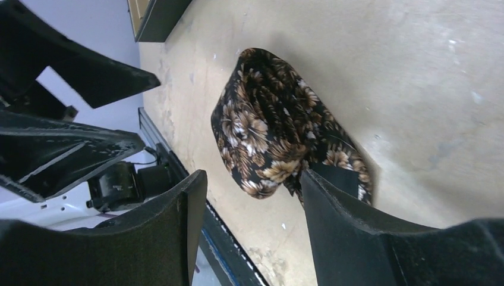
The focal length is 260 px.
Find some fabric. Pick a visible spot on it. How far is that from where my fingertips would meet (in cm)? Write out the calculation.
Where the fingertips would meet: pixel (254, 173), depth ≈ 15.0 cm
Fabric: pixel (279, 133), depth ≈ 15.7 cm
Ahead = object depth - fingertip depth = 15.7 - 15.0 = 0.7 cm
Right of the fingertips ≈ 1.5 cm
Down from the fingertips ≈ -2.3 cm
Total distance = √(ahead² + right² + down²) = √(0.7² + 1.5² + (-2.3)²) = 2.8 cm
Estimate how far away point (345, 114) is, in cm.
17.4
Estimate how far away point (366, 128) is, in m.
0.16
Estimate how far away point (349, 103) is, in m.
0.17
